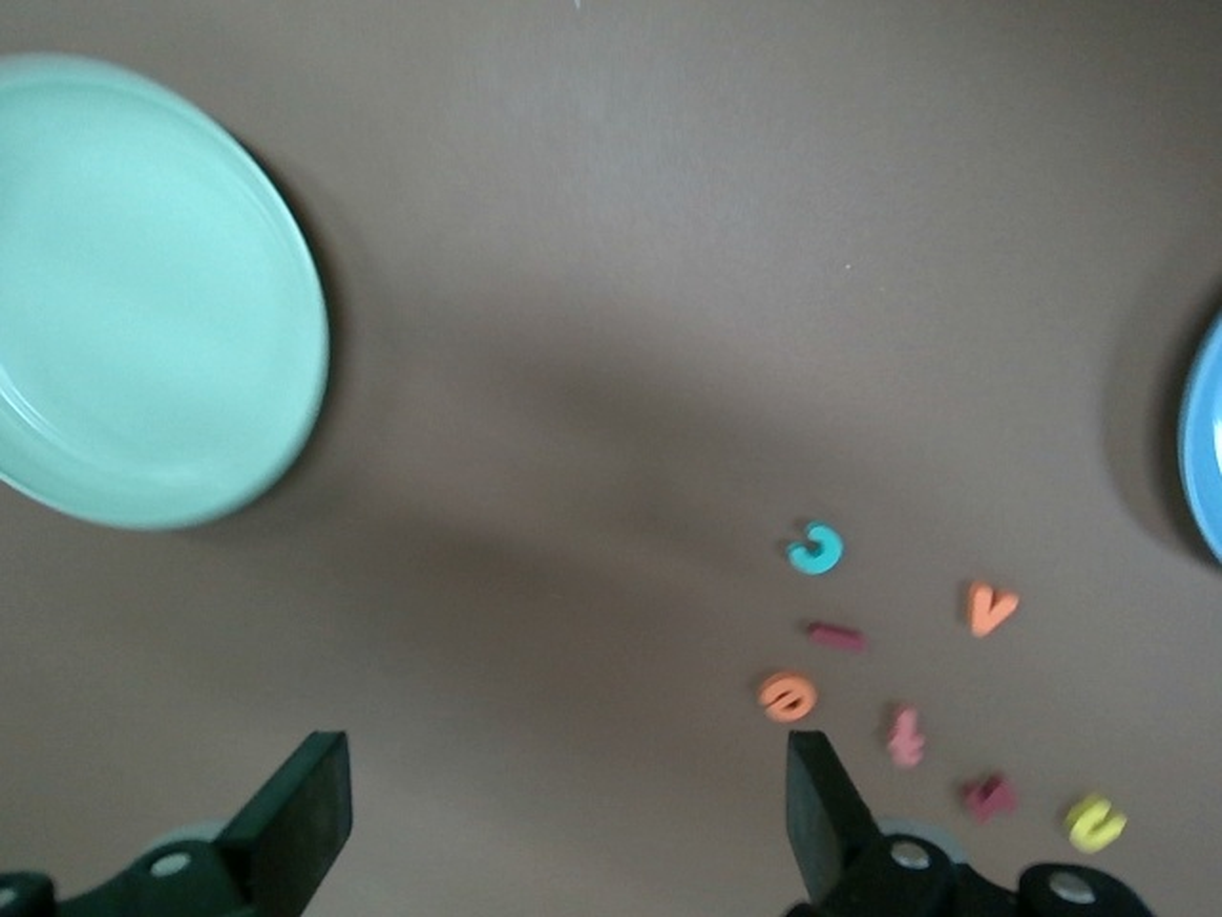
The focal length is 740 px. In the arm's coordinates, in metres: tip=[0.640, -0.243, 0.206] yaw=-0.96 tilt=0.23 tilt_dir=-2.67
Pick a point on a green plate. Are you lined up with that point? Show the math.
Green plate: pixel (163, 314)
Where the gripper would land: (609, 462)
Error right in the image ≈ -0.207 m
Error up in the image ≈ 0.074 m
Image right, in the arm's axes = (cos(yaw), sin(yaw)) = (cos(-0.96), sin(-0.96)) = (0.574, -0.819)
Image up, in the arm's axes = (-sin(yaw), cos(yaw)) = (0.819, 0.574)
Move = error right * image right + error up * image up = -0.207 * (0.574, -0.819) + 0.074 * (0.819, 0.574) = (-0.058, 0.212) m
Goal = tip + move = (0.640, -0.243) + (-0.058, 0.212) = (0.582, -0.031) m
Length of the move = sqrt((-0.058)^2 + 0.212^2) = 0.220 m
Lined up (within 0.02 m)? 0.220 >= 0.02, so no
